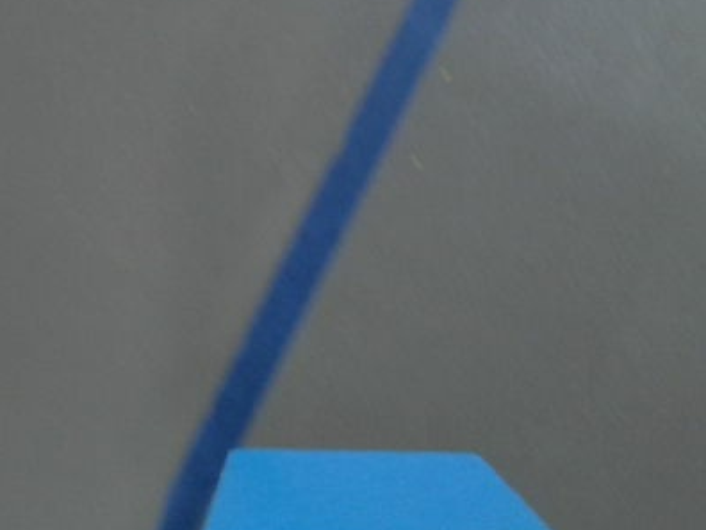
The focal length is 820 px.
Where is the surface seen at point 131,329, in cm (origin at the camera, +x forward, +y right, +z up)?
(19.7, -5.4, -1.6)

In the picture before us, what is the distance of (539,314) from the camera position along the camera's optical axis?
0.202m

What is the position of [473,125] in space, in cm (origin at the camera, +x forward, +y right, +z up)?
(20.2, 2.9, 3.4)

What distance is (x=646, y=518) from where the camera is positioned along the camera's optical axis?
0.663 feet

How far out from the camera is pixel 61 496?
196 mm

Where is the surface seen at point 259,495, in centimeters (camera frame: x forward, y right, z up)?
(12.5, -1.4, -3.5)

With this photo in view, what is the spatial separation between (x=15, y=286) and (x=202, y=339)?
0.158ft

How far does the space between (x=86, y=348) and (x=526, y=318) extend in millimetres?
107

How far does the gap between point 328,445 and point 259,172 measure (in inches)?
2.68

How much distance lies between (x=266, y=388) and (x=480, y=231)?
0.210 ft

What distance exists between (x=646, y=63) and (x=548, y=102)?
25 millimetres

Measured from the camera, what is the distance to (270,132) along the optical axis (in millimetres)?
200

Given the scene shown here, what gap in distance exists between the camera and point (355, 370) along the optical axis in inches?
7.88

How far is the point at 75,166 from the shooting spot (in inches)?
7.74

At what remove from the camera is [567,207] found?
20.3 cm

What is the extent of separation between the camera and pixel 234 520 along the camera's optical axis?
0.372 ft

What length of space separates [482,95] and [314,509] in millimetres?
119

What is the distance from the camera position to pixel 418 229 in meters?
0.201
